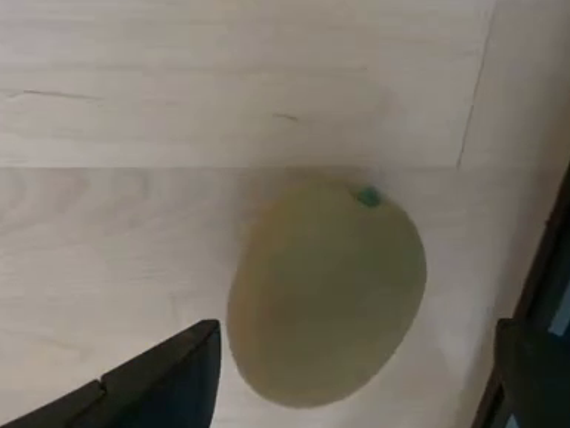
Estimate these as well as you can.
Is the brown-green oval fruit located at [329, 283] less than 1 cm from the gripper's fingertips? no
